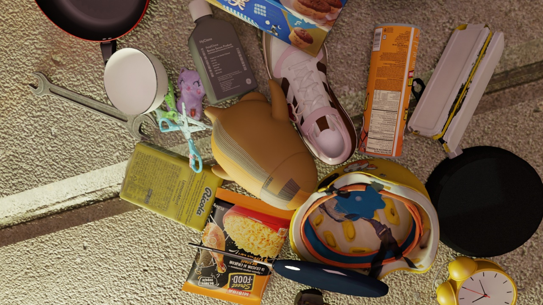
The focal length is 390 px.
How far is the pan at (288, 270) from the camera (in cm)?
68.3
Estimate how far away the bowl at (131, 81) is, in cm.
67.7
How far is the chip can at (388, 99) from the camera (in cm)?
66.2
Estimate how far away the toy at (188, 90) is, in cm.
71.7
